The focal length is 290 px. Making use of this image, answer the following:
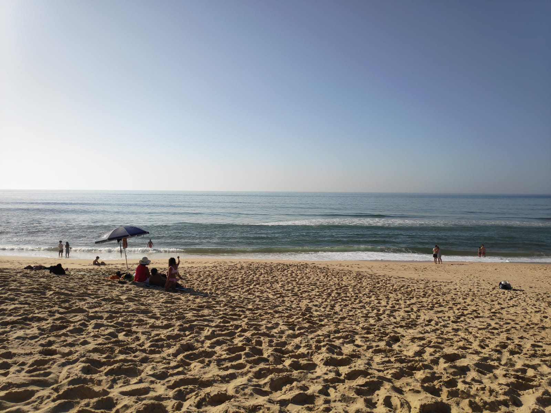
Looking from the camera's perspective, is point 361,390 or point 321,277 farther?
point 321,277

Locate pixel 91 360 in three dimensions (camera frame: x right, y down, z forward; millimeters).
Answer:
(-2601, 2181, 4082)

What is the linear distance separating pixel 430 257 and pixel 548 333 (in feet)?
54.8

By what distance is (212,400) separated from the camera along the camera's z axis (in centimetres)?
344

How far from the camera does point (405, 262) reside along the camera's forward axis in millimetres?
20156

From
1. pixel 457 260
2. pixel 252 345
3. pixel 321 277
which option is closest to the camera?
pixel 252 345

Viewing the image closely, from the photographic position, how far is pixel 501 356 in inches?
201

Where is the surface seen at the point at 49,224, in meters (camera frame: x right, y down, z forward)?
(-28.15, 2.25, 35.91)

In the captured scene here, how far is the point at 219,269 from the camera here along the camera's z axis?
1403 cm

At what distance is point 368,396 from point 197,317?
3.86 m

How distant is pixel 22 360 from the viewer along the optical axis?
392 centimetres

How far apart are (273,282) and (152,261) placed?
10.5 m

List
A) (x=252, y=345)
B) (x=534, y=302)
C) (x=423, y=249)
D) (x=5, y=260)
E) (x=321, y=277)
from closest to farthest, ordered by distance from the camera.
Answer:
(x=252, y=345), (x=534, y=302), (x=321, y=277), (x=5, y=260), (x=423, y=249)

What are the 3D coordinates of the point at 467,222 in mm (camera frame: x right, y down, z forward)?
(28668, 2391, 43062)

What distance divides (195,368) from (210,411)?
3.36 ft

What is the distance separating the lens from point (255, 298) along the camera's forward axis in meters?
8.63

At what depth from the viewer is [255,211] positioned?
2309 inches

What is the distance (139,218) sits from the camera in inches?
1785

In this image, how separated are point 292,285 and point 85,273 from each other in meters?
7.62

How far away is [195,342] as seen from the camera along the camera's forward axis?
498cm

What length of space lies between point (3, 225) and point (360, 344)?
44.6 metres

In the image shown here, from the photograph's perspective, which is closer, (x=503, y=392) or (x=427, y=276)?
(x=503, y=392)

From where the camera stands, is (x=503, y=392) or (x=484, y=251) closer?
(x=503, y=392)
